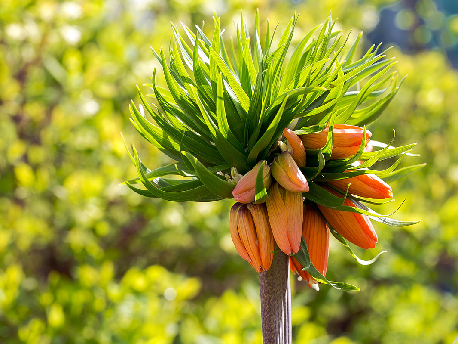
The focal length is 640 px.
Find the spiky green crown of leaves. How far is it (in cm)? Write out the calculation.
Position in the image: (258, 113)
Edge pixels: (132, 118), (388, 103)
Apparent size = sqrt((388 - 132)**2 + (118 - 103)**2) = 256 px
Actual size ~ 18.1 cm
Distance from the camera = focal length * actual size / apparent size = 640 * 18.1 / 256 = 45.2 cm
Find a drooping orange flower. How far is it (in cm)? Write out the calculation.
Position in the image: (314, 243)
Edge pixels: (311, 286), (315, 209)
Apparent size = sqrt((315 - 311)**2 + (286 - 209)**2) = 77 px
Actual size ~ 5.3 cm
Distance from the camera = focal length * actual size / apparent size = 640 * 5.3 / 77 = 44.1 cm
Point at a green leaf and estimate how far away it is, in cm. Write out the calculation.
Position in the image: (176, 172)
Edge pixels: (126, 181), (231, 166)
Apparent size = sqrt((231 - 126)**2 + (181 - 166)**2) = 106 px
Actual size ~ 7.9 cm
Distance from the camera = focal length * actual size / apparent size = 640 * 7.9 / 106 = 47.7 cm
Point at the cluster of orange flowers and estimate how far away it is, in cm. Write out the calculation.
Position in the image: (293, 206)
Edge pixels: (236, 248), (370, 149)
Apparent size = sqrt((370 - 236)**2 + (248 - 149)**2) = 167 px
Actual size ~ 11.3 cm
Distance from the camera = focal length * actual size / apparent size = 640 * 11.3 / 167 = 43.3 cm
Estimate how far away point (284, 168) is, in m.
0.421
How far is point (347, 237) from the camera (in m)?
0.443
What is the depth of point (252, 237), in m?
0.425
